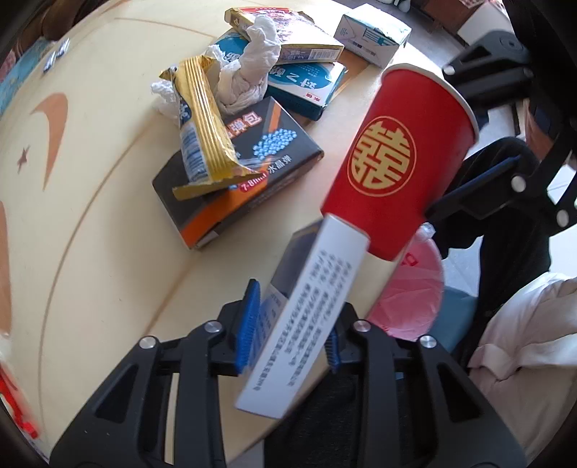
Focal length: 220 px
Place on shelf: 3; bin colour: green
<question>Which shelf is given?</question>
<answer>shelf 3</answer>
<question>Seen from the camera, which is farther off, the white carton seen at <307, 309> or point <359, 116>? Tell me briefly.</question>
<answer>Point <359, 116>.</answer>
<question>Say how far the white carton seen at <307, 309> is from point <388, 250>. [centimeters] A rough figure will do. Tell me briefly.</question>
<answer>They're about 5 centimeters apart.</answer>
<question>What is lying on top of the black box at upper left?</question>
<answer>a gold and blue wrapper</answer>
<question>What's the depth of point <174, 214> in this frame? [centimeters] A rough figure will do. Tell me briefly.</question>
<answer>11 centimeters.</answer>
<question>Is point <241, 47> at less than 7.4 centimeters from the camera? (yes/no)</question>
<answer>No.</answer>
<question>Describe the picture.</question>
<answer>Black gripper jaws hold a small white box with printed text over a cream table with other boxes, a gold wrapper and crumpled tissue, while another black gripper holds a red cup with a gold emblem.</answer>
